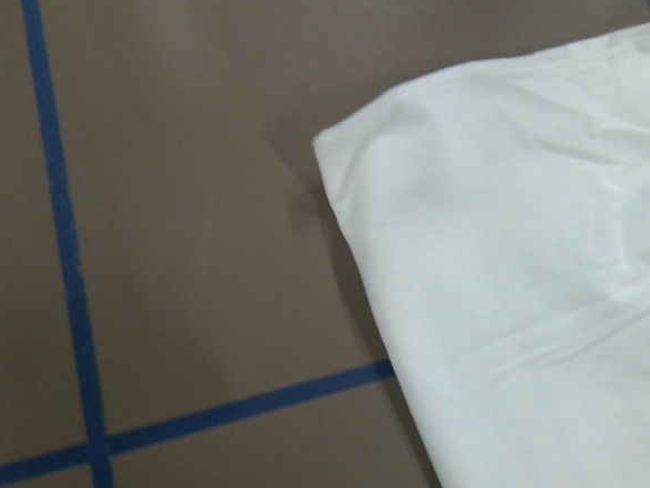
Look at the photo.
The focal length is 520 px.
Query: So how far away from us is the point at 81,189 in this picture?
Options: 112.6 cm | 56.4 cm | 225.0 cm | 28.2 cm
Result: 28.2 cm
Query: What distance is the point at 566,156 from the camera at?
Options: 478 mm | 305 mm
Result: 305 mm
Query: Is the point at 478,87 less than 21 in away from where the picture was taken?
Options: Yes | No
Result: Yes
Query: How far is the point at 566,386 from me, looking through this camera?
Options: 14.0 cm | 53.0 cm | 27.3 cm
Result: 27.3 cm
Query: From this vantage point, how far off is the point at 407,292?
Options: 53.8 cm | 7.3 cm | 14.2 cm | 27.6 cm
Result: 27.6 cm
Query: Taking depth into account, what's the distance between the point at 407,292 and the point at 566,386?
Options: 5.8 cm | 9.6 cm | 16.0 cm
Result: 9.6 cm
